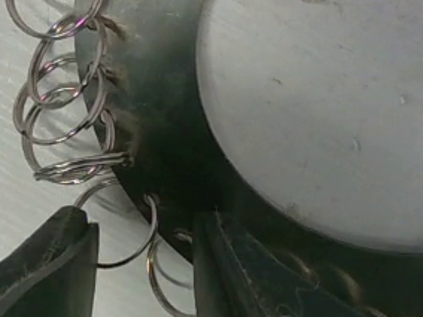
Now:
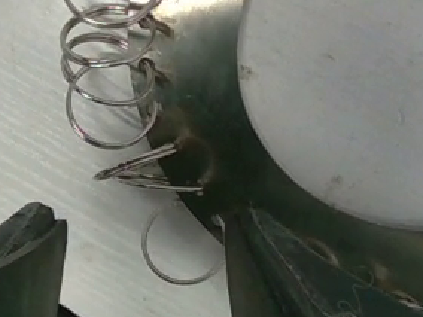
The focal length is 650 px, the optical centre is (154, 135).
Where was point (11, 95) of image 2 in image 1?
out of view
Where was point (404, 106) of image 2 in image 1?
[360, 133]
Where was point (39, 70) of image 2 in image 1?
out of view
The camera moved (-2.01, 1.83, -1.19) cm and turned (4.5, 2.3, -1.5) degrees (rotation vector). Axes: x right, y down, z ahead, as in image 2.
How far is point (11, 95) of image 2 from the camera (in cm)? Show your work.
Match in image 1: out of view, so can't triangulate
Depth by eye ~ 17.7 cm
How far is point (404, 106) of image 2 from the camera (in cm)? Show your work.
Match in image 1: (360, 133)
Lens distortion: small
Without the rotation = (360, 133) rotated by (-4.5, -2.3, 1.5) degrees = (332, 189)
Parallax in y = 189 - 106 = 83 px
Pixels from centre = 189 - 135 = 54 px
Depth = (focal length * move down - pixels from centre * move ahead) / parallax = (650 * 1.83 - 54 * (-1.19)) / 83 = (1189.5 - (-64.26)) / 83 = 1253.76 / 83 = 15.1 cm
